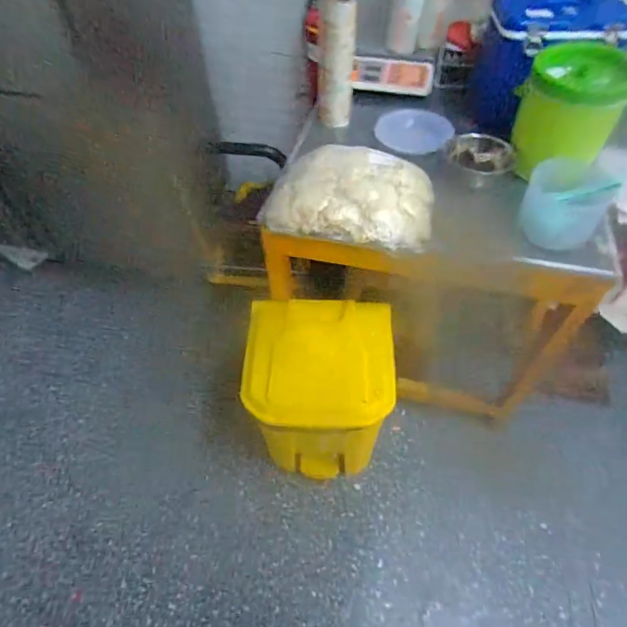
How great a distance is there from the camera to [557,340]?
1.174m

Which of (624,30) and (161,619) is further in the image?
(161,619)

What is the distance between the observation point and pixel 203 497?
1.430 meters

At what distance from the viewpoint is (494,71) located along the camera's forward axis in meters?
1.278

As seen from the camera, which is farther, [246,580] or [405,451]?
[405,451]

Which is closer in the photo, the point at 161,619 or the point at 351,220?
the point at 351,220

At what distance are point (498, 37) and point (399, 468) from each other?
136.9 cm

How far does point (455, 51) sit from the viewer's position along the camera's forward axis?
4.777ft

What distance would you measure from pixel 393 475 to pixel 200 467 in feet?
2.145

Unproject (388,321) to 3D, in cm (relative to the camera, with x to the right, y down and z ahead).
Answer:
(20.9, 2.3, 120.3)

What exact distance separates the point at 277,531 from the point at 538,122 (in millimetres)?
1396

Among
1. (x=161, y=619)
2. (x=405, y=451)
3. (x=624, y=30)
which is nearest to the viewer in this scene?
(x=624, y=30)

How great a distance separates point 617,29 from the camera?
44.96 inches

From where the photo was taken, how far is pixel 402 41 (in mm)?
1433

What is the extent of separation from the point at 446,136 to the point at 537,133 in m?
0.239

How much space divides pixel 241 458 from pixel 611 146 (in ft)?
5.332

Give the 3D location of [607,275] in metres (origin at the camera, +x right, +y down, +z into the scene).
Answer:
(0.677, -0.087, 0.997)

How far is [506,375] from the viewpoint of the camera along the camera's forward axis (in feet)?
4.347

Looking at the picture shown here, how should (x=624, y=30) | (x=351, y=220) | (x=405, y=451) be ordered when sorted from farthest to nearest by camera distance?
(x=405, y=451)
(x=624, y=30)
(x=351, y=220)

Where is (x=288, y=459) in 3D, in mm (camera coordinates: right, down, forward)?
(-86, 496, 1471)

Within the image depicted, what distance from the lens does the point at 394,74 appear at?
1.464 metres

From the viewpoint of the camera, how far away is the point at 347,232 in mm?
929

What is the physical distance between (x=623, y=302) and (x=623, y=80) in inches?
43.20
